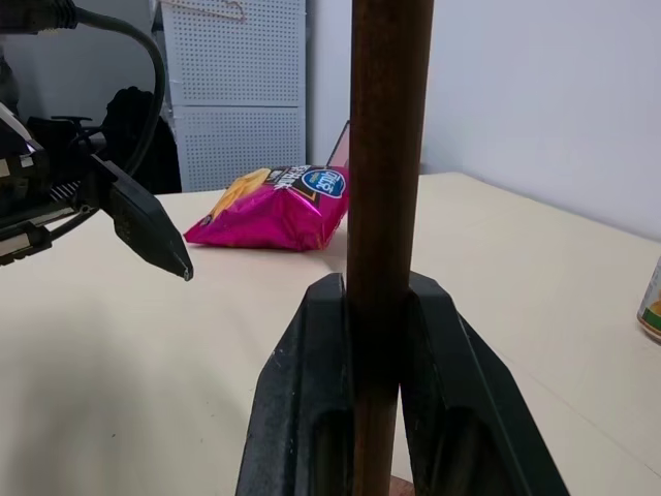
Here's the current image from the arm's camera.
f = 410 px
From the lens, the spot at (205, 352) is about 11.5 in away.
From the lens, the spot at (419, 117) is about 2.7 in away.
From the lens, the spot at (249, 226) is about 18.2 in away.
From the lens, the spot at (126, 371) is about 10.7 in away.
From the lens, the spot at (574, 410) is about 10.1 in away.
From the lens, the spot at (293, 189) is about 17.2 in away.
